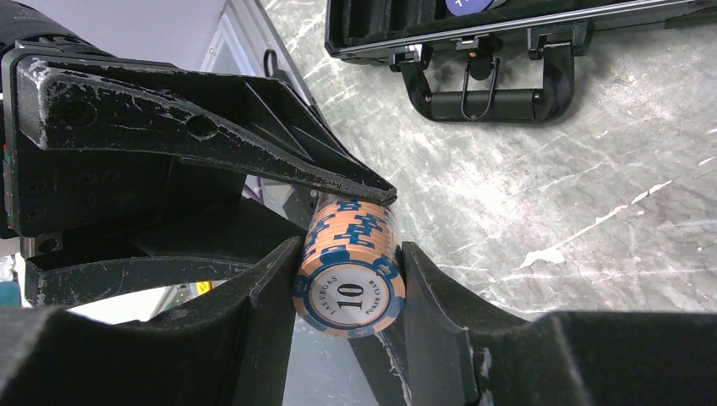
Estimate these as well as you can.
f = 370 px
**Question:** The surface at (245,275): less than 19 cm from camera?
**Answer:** yes

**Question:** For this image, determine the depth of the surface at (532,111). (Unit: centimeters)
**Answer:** 26.9

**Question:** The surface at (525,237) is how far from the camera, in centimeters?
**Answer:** 29.6

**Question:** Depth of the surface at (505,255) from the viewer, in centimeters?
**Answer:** 30.8

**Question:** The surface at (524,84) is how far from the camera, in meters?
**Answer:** 0.284

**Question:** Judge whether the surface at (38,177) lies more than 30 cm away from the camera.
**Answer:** no

